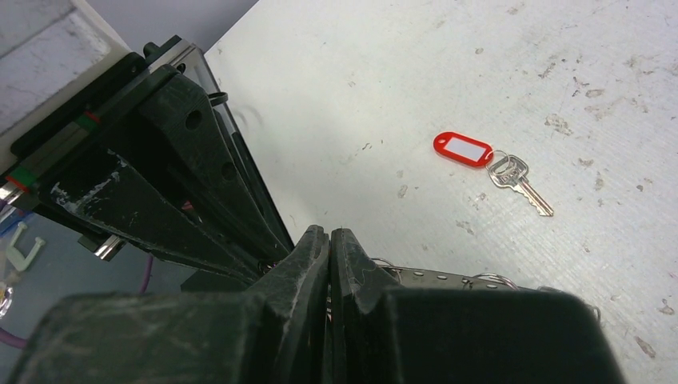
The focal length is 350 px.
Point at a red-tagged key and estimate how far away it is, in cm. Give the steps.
Position in the image: (457, 147)
Edges: (434, 139), (491, 159)
Span in pixels = √((491 - 434)² + (159 - 139)²) = 60 px
Actual span ≈ 4.8 cm
Depth = focal length · actual span / span in pixels = 350 · 4.8 / 60 = 28.0 cm
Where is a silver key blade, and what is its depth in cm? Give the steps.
Position in the image: (524, 188)
Edges: (518, 182), (552, 215)
Span in pixels = √((552 - 518)² + (215 - 182)²) = 47 px
Actual span ≈ 3.1 cm
Depth = focal length · actual span / span in pixels = 350 · 3.1 / 47 = 23.1 cm
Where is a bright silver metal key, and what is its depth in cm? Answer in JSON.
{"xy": [509, 170], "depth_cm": 25.4}
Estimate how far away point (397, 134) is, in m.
0.315
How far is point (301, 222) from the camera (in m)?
0.330
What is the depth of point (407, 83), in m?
0.332
